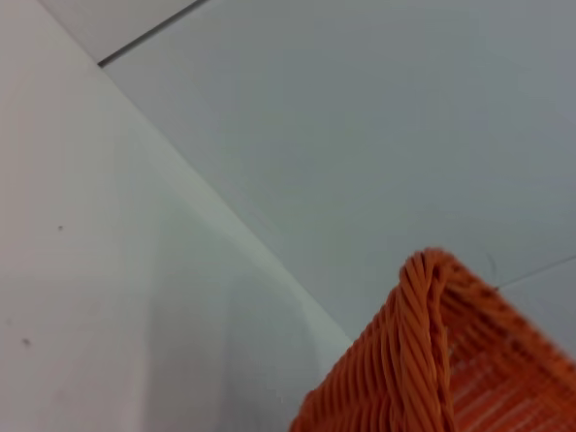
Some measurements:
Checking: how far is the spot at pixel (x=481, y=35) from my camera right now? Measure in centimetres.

36.6 centimetres

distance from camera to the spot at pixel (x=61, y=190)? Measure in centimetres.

27.2 centimetres

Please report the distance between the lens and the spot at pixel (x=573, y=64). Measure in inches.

14.9 inches

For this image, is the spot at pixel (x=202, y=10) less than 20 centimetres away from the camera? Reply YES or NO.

NO

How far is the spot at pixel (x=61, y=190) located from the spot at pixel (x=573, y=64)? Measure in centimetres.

31.5 centimetres

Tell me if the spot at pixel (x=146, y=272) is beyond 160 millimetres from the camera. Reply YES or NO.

YES

